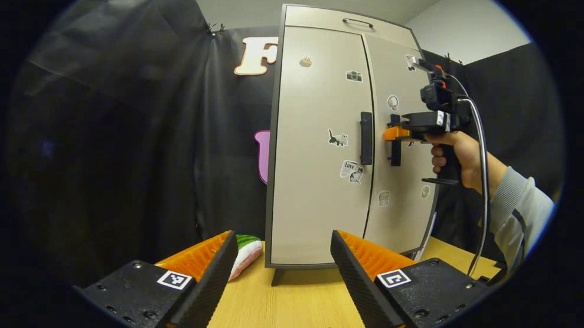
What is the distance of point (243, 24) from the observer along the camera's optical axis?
0.87 meters

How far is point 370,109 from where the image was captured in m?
0.45

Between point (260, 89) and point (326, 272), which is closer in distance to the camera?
point (326, 272)

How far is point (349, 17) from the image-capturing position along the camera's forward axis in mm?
441

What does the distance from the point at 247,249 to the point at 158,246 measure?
1.192ft

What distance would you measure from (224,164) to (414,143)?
0.77 metres

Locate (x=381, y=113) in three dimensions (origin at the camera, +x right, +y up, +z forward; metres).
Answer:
(0.246, 0.151, 0.456)

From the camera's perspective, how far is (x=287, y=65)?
1.418ft

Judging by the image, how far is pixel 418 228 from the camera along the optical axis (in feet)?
1.63

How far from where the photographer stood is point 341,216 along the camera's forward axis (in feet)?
1.54

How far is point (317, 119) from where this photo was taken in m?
0.45

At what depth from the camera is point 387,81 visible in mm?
454

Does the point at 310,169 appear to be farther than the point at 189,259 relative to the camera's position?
Yes

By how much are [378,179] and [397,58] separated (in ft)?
1.47

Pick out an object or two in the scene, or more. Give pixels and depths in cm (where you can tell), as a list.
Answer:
- shoe cabinet (342, 142): 45.3 cm
- wooden table (283, 307)

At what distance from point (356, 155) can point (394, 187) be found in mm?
164

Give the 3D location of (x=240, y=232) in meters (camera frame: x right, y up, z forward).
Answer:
(-0.261, -0.402, 0.887)

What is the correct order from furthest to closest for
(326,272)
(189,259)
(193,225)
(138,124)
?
(193,225) > (326,272) > (138,124) > (189,259)
